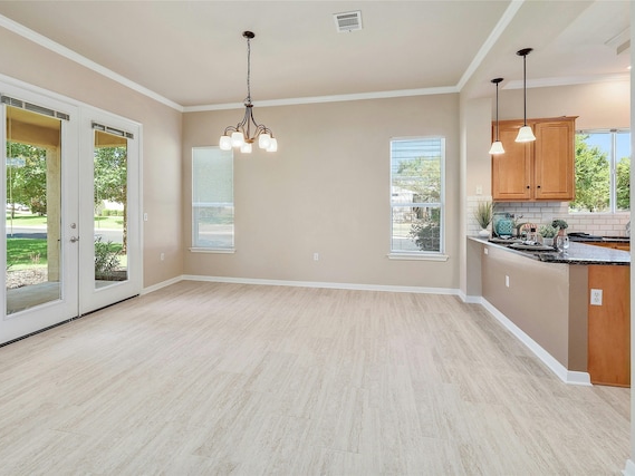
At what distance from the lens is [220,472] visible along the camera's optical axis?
162 cm

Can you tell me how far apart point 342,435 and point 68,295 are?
358 centimetres

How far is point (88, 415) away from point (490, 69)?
474 cm

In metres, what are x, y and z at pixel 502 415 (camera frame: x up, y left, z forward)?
(-1.09, -1.14, 2.12)

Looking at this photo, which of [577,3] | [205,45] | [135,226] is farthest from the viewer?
[135,226]

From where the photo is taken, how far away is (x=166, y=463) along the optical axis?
1.67 metres

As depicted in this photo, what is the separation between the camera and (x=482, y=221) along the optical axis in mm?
4636

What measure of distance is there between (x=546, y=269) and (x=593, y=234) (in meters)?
2.96

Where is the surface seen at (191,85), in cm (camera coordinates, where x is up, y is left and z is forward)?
(223, 185, 491)

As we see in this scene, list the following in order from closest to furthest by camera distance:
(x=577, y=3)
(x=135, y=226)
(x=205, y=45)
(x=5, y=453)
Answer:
(x=5, y=453) < (x=577, y=3) < (x=205, y=45) < (x=135, y=226)

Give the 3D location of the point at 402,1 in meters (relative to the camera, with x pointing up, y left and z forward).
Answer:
(2.06, -0.73, 2.98)

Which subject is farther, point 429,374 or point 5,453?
point 429,374

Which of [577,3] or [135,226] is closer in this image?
[577,3]

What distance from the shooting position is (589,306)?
8.32 ft

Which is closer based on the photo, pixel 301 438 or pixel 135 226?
pixel 301 438

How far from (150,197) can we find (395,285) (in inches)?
161

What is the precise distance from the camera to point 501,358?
297 centimetres

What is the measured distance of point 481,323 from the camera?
12.8 feet

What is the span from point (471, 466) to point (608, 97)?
5.44 metres

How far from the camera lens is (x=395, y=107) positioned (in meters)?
5.31

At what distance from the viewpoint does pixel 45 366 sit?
8.90ft

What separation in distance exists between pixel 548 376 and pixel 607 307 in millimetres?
664

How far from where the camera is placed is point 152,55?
3.92 meters
